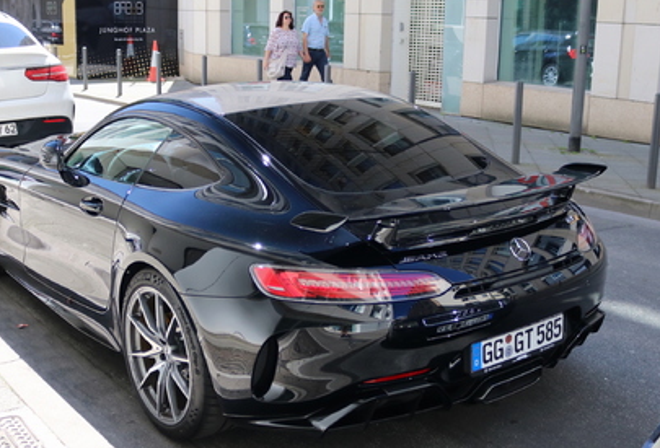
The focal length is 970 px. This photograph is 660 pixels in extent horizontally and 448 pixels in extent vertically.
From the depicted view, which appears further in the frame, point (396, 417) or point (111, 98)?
point (111, 98)

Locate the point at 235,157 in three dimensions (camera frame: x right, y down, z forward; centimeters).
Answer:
(-41, -29, 418)

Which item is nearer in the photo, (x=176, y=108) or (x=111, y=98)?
(x=176, y=108)

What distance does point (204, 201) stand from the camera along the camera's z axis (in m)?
4.09

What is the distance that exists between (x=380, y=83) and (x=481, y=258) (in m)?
14.1

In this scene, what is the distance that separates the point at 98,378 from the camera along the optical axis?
484 cm

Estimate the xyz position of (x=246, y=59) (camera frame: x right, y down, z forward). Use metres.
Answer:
(-1.85, -3.66, 21.57)

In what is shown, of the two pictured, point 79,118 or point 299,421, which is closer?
point 299,421

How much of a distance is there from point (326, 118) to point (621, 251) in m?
3.90

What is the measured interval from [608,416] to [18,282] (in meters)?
3.42

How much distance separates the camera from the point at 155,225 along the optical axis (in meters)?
4.15

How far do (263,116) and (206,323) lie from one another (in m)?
1.15

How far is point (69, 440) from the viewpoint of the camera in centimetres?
408

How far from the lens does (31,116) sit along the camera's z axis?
9.27 meters

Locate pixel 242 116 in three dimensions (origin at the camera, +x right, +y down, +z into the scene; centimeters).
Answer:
(-40, -49, 444)

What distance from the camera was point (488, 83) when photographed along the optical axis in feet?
50.9

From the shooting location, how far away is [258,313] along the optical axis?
11.8 feet

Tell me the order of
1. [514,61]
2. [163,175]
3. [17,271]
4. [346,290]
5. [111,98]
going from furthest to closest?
1. [111,98]
2. [514,61]
3. [17,271]
4. [163,175]
5. [346,290]

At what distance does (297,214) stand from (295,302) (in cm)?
41

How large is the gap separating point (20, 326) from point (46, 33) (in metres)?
20.9

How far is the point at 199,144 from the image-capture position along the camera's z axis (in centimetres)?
438

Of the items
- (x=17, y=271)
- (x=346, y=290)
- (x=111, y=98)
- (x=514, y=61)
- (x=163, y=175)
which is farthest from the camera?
(x=111, y=98)

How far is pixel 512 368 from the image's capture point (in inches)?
155
